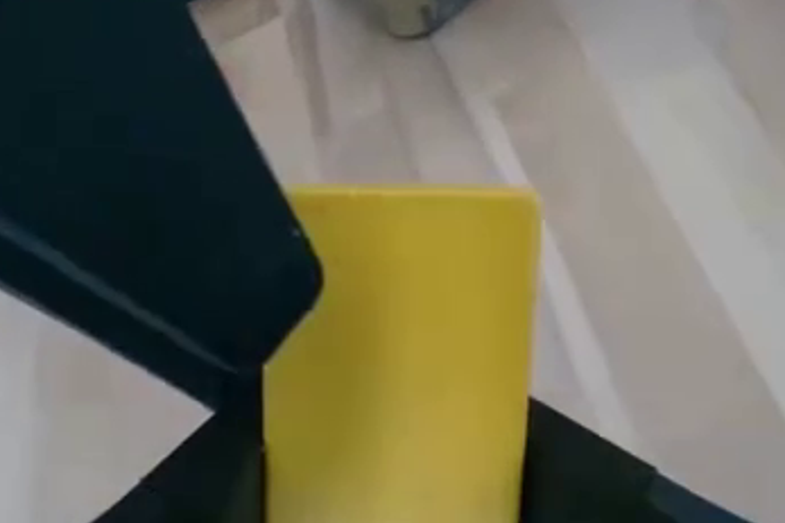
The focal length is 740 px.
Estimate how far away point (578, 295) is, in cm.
30.9
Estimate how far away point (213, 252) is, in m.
0.071
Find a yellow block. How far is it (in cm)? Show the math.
Position in the image: (397, 372)
Edges: (266, 428), (523, 447)
Apparent size = √((523 - 266)² + (447 - 428)²) = 258 px
Physical size ≈ 3.1 cm
Distance = focal length × physical size / apparent size = 740 × 3.1 / 258 = 8.9 cm
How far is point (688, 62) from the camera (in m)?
0.334
